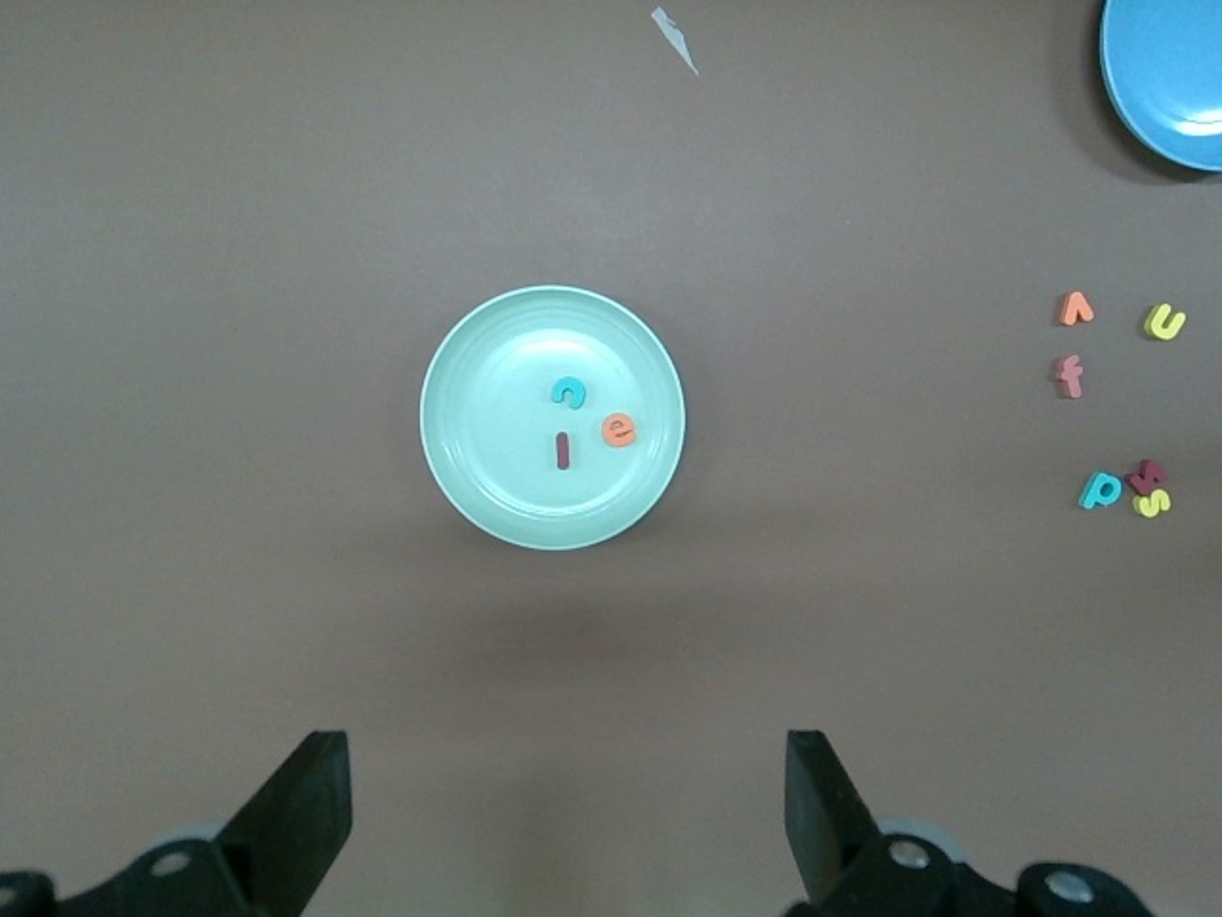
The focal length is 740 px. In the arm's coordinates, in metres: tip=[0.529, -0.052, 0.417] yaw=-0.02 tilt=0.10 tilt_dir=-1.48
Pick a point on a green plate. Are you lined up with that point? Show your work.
Green plate: at (531, 377)
Where the gripper would land: (597, 448)
Offset right in the picture ~ -0.049 m
Offset up in the picture ~ 0.055 m
Picture right, in the arm's axes = (cos(yaw), sin(yaw)) = (cos(-0.02), sin(-0.02)) = (1.000, -0.020)
Picture up, in the arm's axes = (-sin(yaw), cos(yaw)) = (0.020, 1.000)
Move = offset right * picture right + offset up * picture up = -0.049 * (1.000, -0.020) + 0.055 * (0.020, 1.000) = (-0.048, 0.056) m
Goal = tip + move = (0.529, -0.052) + (-0.048, 0.056) = (0.481, 0.004) m
Distance to move = sqrt((-0.048)**2 + 0.056**2) = 0.074 m
Lined up (within 0.02 m)? 0.074 >= 0.02, so no
